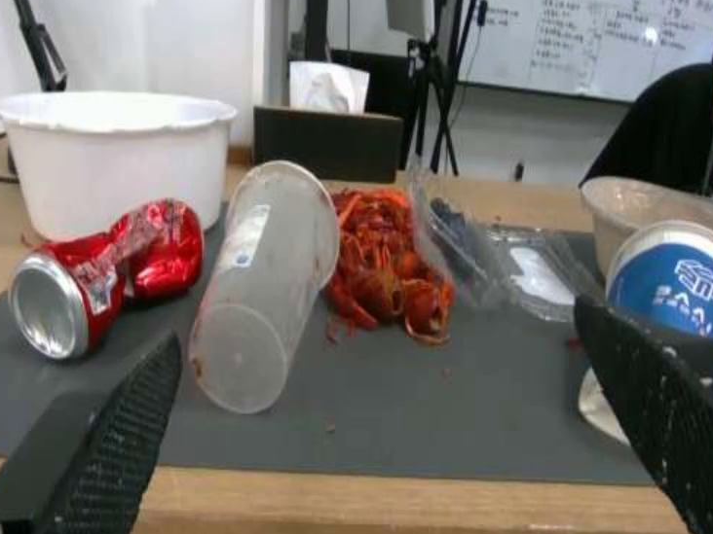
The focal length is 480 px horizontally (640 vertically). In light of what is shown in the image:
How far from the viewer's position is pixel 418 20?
1.333 metres

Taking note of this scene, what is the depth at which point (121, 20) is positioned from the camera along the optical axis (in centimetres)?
75.1

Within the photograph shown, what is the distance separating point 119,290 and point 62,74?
44.8 cm

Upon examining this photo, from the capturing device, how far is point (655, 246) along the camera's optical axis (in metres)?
0.342

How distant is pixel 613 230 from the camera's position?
0.461m

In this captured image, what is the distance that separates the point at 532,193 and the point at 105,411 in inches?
33.21

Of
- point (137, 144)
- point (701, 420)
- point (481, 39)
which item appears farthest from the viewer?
point (481, 39)

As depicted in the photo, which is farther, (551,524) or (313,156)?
(313,156)

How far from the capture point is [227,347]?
0.264 meters

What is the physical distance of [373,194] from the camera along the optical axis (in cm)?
55.3

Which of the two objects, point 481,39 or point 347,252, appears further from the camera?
point 481,39

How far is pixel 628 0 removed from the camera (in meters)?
2.519

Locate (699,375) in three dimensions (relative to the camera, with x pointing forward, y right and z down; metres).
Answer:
(0.086, 0.061, 0.015)

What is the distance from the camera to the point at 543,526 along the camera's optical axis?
0.779 feet

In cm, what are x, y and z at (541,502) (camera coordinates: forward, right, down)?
(25.1, 9.7, 9.3)

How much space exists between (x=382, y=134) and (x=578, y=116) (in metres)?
2.459

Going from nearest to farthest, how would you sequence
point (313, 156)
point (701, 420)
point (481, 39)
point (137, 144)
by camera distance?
point (701, 420), point (137, 144), point (313, 156), point (481, 39)

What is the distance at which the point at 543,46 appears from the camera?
2.535 m

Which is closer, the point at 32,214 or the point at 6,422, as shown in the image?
the point at 6,422

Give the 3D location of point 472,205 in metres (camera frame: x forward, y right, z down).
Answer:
(0.730, 0.176, -0.069)

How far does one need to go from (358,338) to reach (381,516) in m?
0.144

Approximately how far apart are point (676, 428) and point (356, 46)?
272.5 centimetres

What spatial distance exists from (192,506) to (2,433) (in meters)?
0.115
